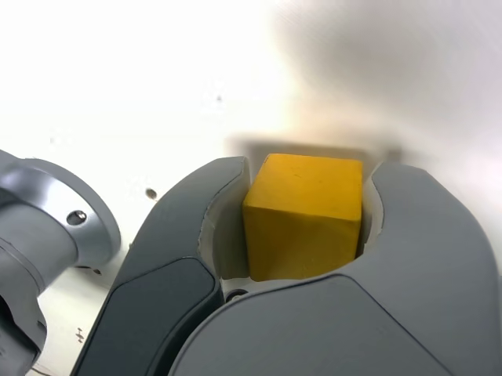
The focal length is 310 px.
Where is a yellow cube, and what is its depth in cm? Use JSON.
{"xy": [304, 215], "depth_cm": 10.1}
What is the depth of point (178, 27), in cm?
14.1
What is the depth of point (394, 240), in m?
0.071
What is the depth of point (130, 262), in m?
0.077
